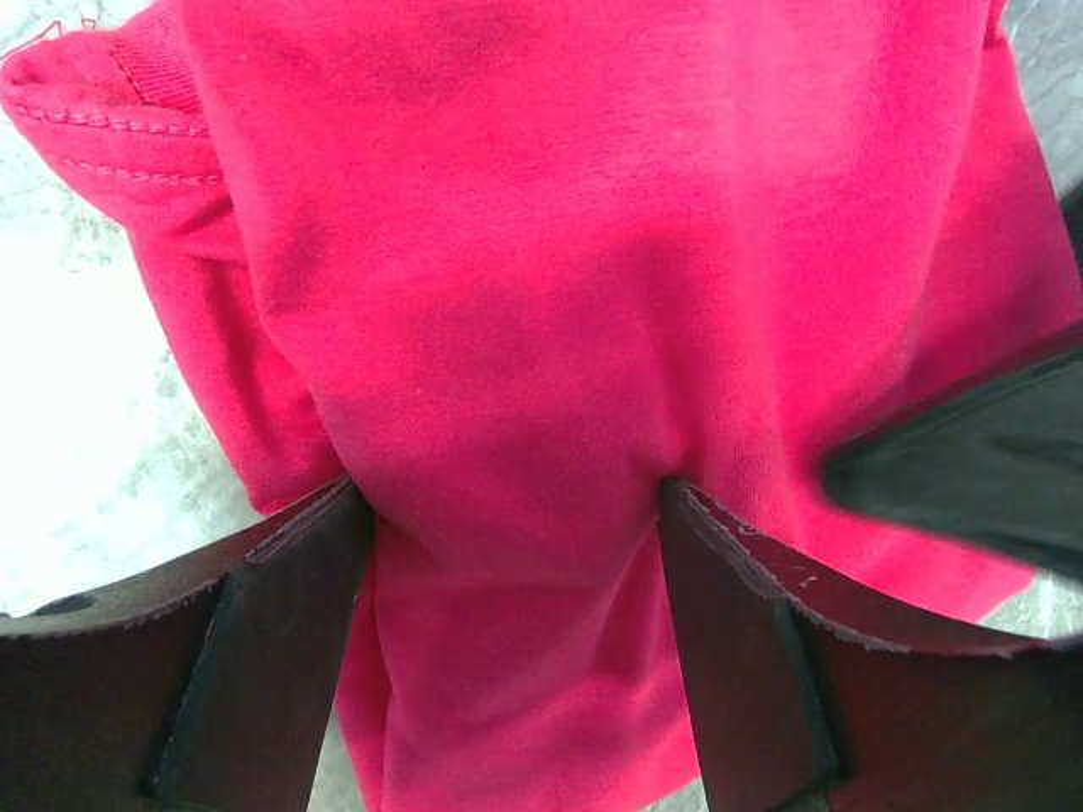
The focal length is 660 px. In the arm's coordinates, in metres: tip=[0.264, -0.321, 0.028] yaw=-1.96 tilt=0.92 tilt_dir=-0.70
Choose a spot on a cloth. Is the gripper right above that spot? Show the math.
Cloth: at (505, 261)
Spot straight below the gripper: (512, 489)
Gap right in the picture ≈ -0.010 m
Gap up in the picture ≈ 0.046 m
Picture right, in the arm's axes = (cos(yaw), sin(yaw)) = (cos(-1.96), sin(-1.96)) = (-0.379, -0.925)
Picture up, in the arm's axes = (-sin(yaw), cos(yaw)) = (0.925, -0.379)
Move = gap right * picture right + gap up * picture up = -0.010 * (-0.379, -0.925) + 0.046 * (0.925, -0.379) = (0.046, -0.008) m
New position = tip + move = (0.264, -0.321) + (0.046, -0.008) = (0.310, -0.329) m
Distance to move = sqrt(0.046^2 + (-0.008)^2) = 0.047 m
Lined up (within 0.02 m)? 0.047 >= 0.02, so no
